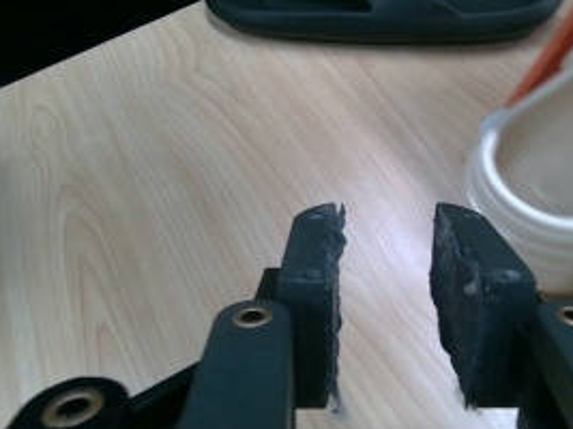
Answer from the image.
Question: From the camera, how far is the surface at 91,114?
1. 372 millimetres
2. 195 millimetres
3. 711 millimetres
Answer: 1. 372 millimetres

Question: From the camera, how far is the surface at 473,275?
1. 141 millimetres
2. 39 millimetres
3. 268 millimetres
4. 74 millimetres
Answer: 4. 74 millimetres

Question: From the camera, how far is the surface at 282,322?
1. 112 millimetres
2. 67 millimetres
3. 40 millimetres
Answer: 2. 67 millimetres

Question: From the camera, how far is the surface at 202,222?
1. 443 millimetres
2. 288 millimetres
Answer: 2. 288 millimetres

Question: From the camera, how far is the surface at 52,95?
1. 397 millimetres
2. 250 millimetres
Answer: 1. 397 millimetres

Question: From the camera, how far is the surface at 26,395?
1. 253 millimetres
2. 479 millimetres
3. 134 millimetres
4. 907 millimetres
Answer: 1. 253 millimetres

